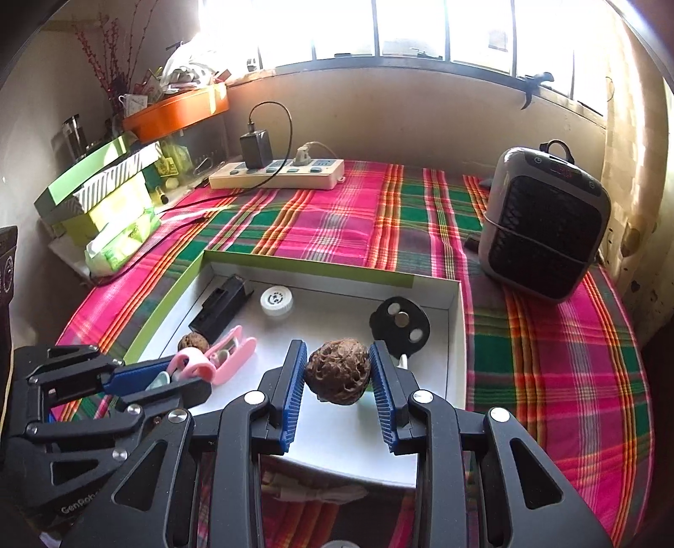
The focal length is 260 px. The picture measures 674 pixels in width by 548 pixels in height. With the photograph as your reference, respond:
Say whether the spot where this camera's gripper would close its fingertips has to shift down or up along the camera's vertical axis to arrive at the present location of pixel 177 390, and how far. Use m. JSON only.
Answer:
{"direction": "down", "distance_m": 0.018}

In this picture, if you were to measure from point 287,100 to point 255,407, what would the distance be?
60.4 centimetres

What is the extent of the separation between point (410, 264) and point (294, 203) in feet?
0.627

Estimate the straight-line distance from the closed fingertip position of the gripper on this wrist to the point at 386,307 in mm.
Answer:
73

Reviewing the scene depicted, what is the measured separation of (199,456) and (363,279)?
169mm

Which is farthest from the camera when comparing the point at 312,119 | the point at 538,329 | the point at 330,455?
the point at 312,119

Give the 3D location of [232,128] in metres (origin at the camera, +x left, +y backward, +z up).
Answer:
(0.260, -0.538, 0.391)

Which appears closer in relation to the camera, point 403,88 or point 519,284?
point 519,284

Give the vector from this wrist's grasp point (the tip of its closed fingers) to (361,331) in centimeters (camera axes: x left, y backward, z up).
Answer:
(-1.9, -6.9, -0.1)

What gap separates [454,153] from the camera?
438 mm

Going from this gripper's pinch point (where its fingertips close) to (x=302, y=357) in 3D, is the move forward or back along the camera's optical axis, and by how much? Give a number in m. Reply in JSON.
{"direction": "back", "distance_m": 0.022}

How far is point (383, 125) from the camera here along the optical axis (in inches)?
17.89

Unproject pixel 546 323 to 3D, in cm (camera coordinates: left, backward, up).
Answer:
(-19.9, -18.3, -3.8)

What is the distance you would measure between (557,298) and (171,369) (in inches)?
12.14

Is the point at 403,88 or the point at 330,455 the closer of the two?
the point at 330,455

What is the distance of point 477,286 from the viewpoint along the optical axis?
22.2 centimetres

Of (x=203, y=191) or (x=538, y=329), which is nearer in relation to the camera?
(x=538, y=329)

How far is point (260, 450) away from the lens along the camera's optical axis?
0.065 metres

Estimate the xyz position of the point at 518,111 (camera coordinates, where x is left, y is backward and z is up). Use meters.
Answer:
(-0.350, -0.318, 0.326)

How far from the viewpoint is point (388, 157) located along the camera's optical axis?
0.496 meters

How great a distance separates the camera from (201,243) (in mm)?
307

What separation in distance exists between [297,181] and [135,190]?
334 millimetres

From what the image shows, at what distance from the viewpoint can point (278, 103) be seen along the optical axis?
0.473 metres

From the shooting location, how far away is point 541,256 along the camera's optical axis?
171 millimetres

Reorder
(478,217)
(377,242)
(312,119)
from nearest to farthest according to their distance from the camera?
(377,242)
(478,217)
(312,119)

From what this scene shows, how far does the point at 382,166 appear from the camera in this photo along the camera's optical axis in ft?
1.426
